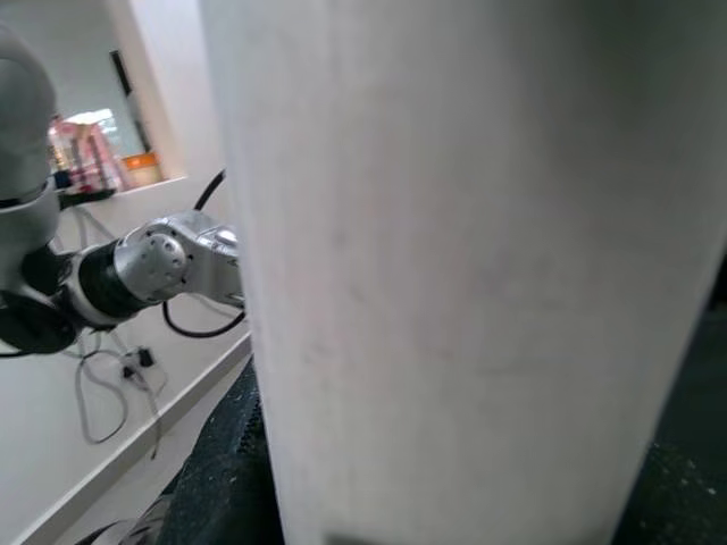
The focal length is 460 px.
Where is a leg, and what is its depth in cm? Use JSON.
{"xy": [477, 260], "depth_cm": 4.7}
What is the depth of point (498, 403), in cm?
5.3
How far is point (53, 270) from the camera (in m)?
0.352
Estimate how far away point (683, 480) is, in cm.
6.3
